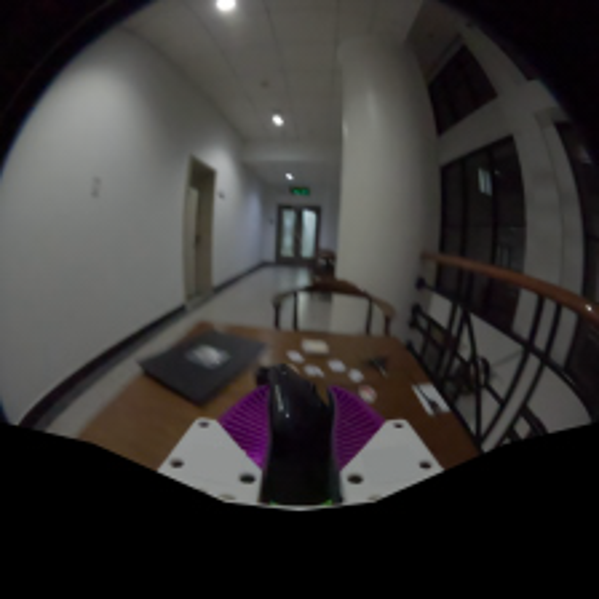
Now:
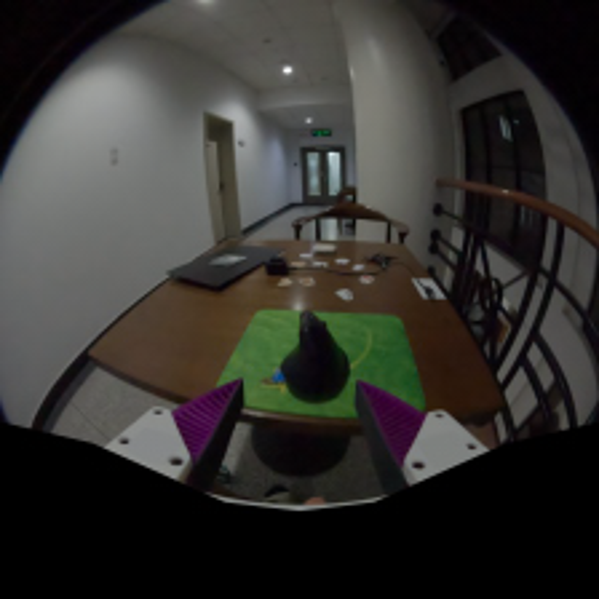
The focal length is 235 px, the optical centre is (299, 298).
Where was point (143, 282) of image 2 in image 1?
[110, 332]
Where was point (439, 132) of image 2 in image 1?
[428, 200]
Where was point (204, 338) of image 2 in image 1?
hidden
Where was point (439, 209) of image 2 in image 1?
[422, 284]
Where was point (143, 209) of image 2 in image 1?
[116, 254]
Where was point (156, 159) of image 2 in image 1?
[136, 200]
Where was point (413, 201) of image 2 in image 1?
[395, 276]
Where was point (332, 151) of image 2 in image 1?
[309, 210]
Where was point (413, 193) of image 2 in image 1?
[396, 267]
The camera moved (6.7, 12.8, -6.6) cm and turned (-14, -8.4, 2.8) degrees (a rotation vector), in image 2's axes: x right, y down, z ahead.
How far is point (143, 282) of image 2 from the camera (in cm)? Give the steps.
Match in image 1: (110, 332)
Lens distortion: too large to triangulate
Estimated depth ≈ 186.8 cm
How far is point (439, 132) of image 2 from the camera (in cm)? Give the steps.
Match in image 1: (428, 200)
Lens distortion: too large to triangulate
Estimated depth ≈ 107.8 cm
